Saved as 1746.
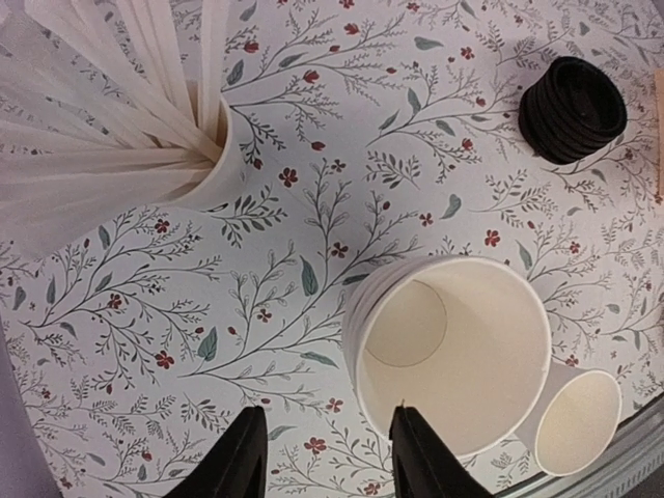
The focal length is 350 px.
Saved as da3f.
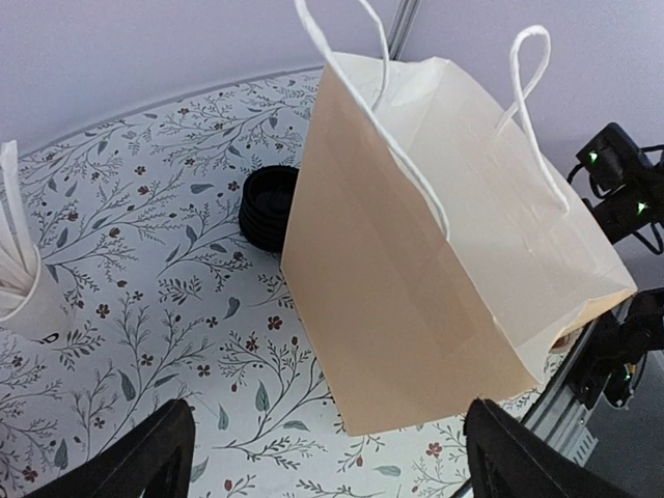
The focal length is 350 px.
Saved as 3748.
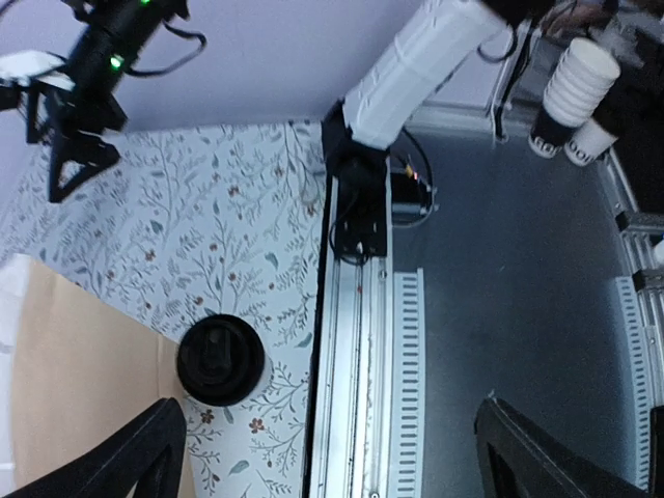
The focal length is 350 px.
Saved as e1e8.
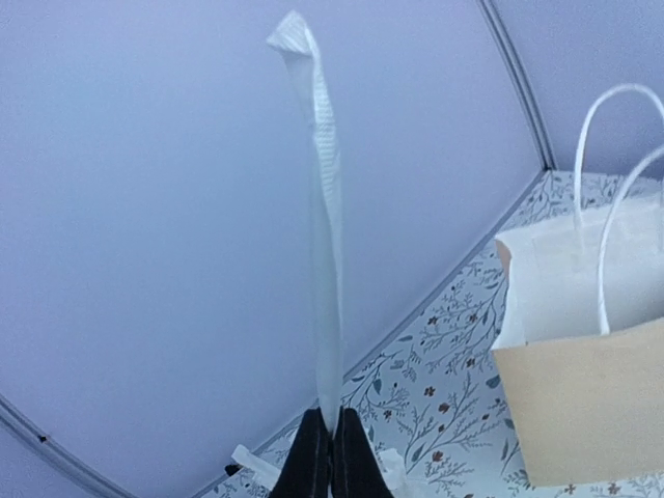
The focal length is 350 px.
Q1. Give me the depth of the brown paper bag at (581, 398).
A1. The camera is 7.0 inches from the brown paper bag at (581, 398).

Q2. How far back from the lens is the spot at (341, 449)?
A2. Roughly 2.8 inches from the viewpoint.

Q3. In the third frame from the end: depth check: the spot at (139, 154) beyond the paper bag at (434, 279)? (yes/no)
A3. yes

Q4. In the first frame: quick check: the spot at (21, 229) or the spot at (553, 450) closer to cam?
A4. The spot at (21, 229) is in front.

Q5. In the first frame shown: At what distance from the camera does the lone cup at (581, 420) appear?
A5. Close to 8.7 inches.

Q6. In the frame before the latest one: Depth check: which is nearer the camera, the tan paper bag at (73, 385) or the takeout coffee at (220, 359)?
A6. The tan paper bag is nearer the lens.

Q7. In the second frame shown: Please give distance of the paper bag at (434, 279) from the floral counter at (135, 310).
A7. Roughly 13.0 inches in a straight line.

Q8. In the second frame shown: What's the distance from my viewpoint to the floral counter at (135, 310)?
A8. I'd say 13.7 inches.

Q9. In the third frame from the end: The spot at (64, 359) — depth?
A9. 11.6 inches from the camera.

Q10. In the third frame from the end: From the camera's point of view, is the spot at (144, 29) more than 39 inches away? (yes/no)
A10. no

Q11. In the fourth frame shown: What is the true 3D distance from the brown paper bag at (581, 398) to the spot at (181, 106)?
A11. My estimate is 20.9 inches.

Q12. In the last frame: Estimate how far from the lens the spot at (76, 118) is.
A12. The spot at (76, 118) sits about 14.4 inches away.

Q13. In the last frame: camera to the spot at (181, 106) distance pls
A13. Looks like 16.9 inches.

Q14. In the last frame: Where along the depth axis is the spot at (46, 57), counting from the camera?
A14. 12.9 inches, roughly.

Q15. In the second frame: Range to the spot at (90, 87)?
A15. Close to 17.4 inches.

